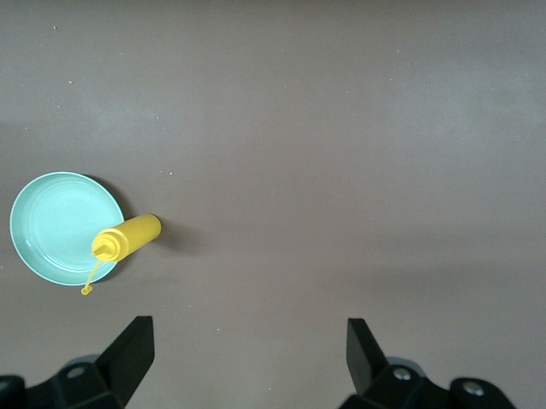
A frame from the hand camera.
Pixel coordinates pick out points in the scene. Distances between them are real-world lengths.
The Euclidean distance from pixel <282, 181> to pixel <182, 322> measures 31.6 centimetres.
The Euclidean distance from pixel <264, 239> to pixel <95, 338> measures 37.1 centimetres.
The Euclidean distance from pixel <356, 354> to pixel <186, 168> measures 48.5 centimetres.
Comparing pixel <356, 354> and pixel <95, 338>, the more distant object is pixel <95, 338>.
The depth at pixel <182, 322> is 60.3 centimetres.
